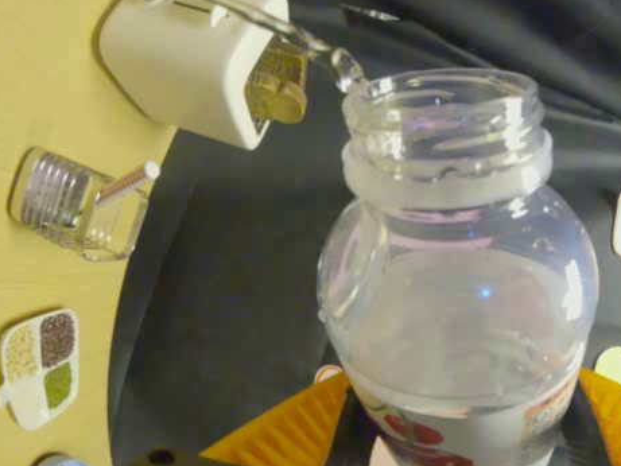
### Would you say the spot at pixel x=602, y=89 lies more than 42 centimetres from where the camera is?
yes

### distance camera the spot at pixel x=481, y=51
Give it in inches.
approximately 36.7 inches

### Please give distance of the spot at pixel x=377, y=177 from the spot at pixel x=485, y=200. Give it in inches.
approximately 0.8 inches

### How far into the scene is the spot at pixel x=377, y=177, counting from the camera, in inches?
approximately 3.2 inches

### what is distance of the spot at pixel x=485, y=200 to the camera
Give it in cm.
approximately 7.4 centimetres

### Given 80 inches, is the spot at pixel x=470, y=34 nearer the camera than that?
yes

